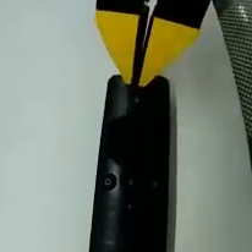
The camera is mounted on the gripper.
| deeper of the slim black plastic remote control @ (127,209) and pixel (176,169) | pixel (176,169) |
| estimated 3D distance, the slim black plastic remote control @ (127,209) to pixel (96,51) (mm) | 120 |
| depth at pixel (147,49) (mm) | 118 |
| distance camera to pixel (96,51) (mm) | 186 |
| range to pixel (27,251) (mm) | 127 |
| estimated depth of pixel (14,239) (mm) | 130 |
